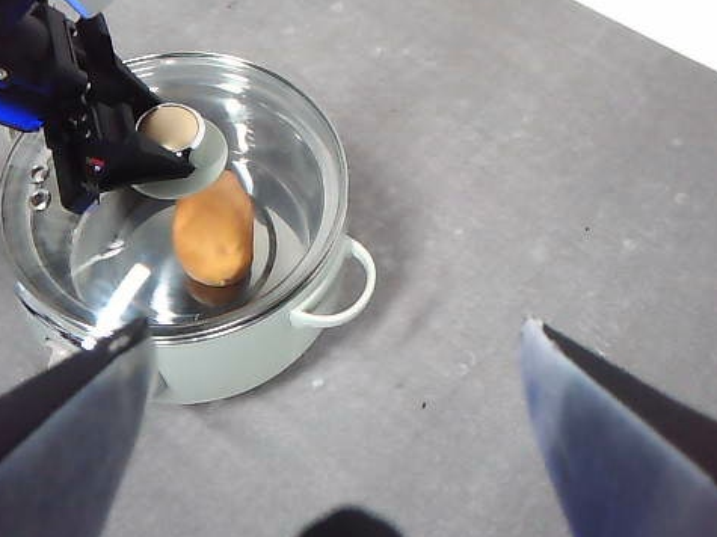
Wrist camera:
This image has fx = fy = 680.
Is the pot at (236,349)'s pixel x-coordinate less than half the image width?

yes

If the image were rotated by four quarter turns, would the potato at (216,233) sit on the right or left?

left

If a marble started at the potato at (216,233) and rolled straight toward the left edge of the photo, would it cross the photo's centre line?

no

